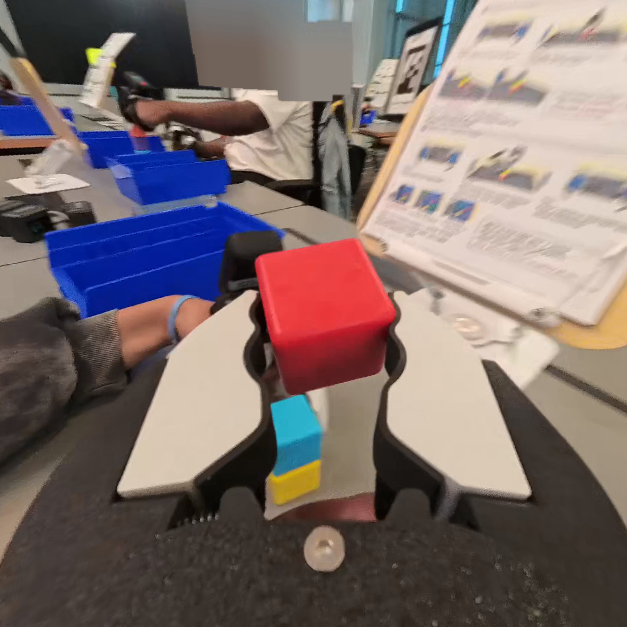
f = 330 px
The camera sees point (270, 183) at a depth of 131 cm.
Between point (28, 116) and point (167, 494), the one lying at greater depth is point (28, 116).
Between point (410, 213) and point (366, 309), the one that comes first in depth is point (366, 309).
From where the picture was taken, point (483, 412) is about 7 cm away.
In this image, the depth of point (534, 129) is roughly 34 cm.
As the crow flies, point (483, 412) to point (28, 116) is 220 cm.
